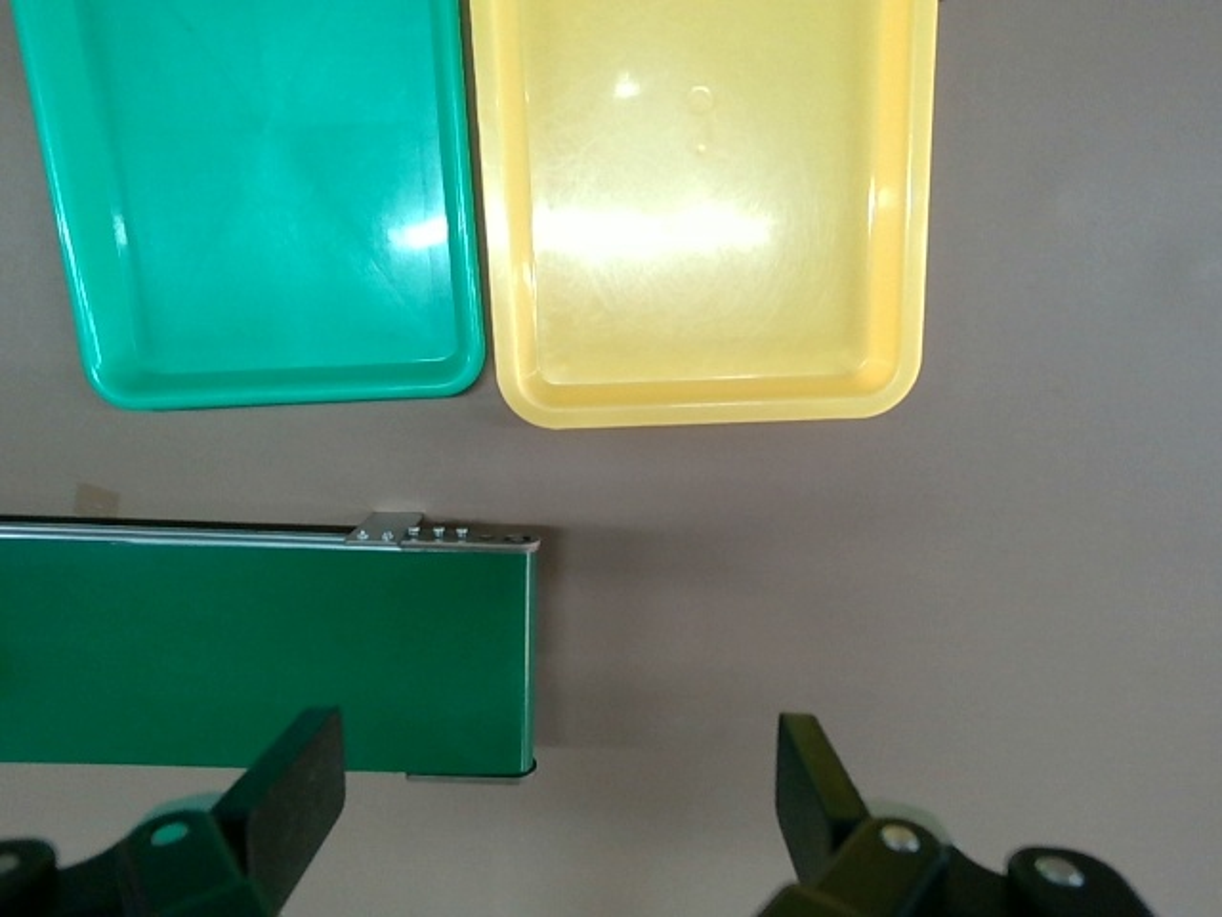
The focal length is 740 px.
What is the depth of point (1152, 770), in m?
0.552
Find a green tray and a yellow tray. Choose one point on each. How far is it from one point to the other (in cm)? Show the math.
Green tray: pixel (256, 157), depth: about 45.8 cm
Yellow tray: pixel (707, 167), depth: about 45.9 cm
Offset across the image: about 28.1 cm
Depth offset = 45.9 - 45.8 = 0.1 cm
Distance = sqrt(offset across the image^2 + depth offset^2) = sqrt(28.1^2 + 0.1^2) = 28.1 cm
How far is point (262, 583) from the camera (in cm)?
44.3
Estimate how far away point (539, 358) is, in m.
0.480
